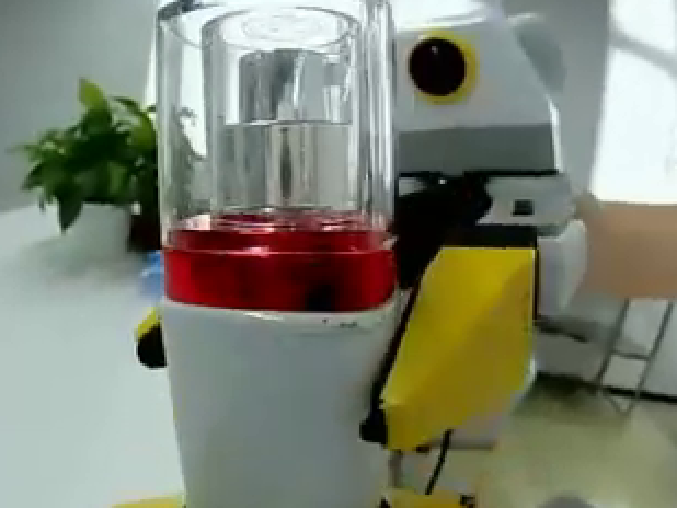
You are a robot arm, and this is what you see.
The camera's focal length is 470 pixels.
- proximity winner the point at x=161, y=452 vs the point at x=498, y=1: The point at x=161, y=452
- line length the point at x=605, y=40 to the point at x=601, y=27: 0.07 m
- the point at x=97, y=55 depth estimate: 2.03 m
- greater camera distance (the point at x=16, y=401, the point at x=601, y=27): The point at x=601, y=27
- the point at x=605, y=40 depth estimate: 1.95 m
